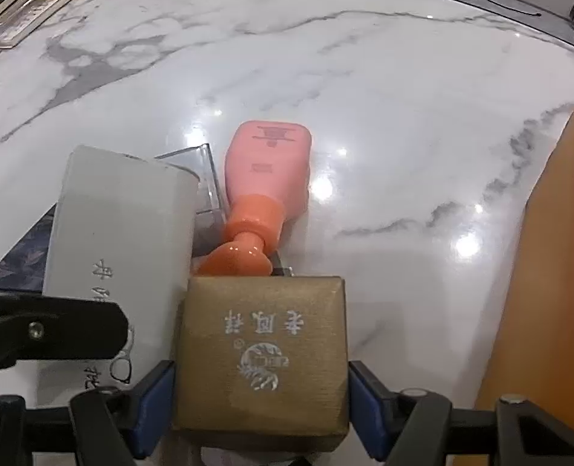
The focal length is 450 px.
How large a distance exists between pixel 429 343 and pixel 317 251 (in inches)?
2.90

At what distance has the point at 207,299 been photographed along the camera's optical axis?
0.432 ft

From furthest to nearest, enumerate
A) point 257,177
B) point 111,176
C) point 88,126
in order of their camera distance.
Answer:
point 88,126 → point 257,177 → point 111,176

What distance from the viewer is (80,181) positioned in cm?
14.5

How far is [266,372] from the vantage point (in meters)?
0.119

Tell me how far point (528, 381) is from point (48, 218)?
0.241 meters

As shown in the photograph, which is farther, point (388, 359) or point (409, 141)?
point (409, 141)

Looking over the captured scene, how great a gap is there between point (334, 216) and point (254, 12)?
22.4cm

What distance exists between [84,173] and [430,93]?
23.9 centimetres

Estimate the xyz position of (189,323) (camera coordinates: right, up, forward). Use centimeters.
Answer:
(-3.0, -2.7, 12.9)

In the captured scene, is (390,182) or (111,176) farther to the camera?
(390,182)

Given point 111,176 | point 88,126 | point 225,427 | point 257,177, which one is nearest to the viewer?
point 225,427

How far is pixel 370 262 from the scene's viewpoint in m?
0.220

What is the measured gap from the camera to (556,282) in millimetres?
138

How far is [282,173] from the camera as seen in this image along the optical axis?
207 mm

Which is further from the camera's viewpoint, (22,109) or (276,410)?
(22,109)

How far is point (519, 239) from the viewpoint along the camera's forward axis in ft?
0.736

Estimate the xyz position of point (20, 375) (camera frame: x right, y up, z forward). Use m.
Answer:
(-0.136, -0.072, 0.184)

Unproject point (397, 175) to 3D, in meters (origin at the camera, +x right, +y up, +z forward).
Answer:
(0.065, 0.034, 0.249)

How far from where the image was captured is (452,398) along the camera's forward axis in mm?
181

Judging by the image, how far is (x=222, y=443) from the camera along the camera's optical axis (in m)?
0.123

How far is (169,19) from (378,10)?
18.7 centimetres

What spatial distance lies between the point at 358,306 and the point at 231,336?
0.320 feet
